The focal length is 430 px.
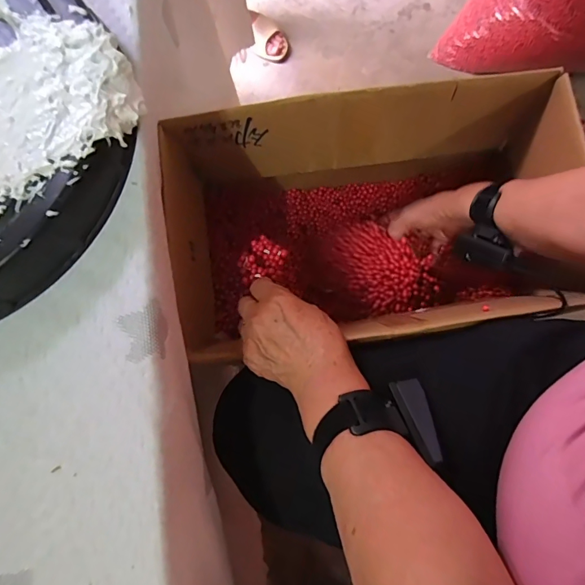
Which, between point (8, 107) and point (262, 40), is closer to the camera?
point (8, 107)

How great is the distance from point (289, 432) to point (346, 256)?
0.240 meters

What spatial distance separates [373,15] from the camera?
3.804ft

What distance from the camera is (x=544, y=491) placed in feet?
0.857

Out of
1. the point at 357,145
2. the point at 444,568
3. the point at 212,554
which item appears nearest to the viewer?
the point at 444,568

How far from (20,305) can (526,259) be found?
1.464 ft

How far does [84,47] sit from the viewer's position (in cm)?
27.0

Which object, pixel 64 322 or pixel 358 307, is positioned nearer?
pixel 64 322

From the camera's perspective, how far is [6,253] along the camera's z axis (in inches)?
9.84

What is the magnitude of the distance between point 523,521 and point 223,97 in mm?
594

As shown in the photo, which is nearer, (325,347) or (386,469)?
(386,469)

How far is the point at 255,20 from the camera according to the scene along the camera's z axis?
3.624ft

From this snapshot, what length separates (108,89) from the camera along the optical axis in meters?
0.270

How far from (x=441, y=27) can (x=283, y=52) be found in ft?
1.500

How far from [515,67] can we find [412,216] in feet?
2.486

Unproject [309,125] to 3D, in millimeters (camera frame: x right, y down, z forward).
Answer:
(21, -189, 478)

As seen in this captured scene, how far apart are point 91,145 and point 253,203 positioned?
393 millimetres

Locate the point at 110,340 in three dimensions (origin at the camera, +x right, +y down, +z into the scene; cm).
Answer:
(-11.0, 2.9, 27.2)

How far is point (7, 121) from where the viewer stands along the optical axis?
0.269 meters

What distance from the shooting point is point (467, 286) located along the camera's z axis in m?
0.635

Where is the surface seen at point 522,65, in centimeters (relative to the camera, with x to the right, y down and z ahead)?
(55.6, -54.8, 99.0)

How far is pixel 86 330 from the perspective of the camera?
0.276 m

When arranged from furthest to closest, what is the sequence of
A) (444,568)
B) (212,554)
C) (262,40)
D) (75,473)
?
(262,40) > (212,554) > (75,473) > (444,568)
